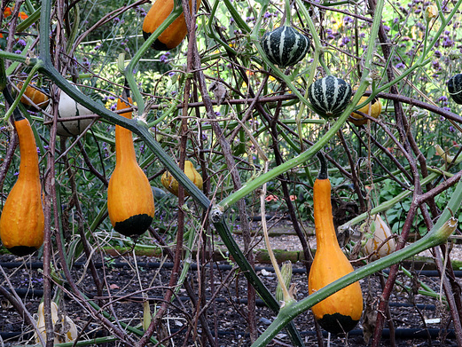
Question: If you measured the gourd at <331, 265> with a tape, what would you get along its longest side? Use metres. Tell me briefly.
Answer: 0.208 metres or so.

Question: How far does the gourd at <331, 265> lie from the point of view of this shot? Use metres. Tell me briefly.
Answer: I'd estimate 0.923 metres.

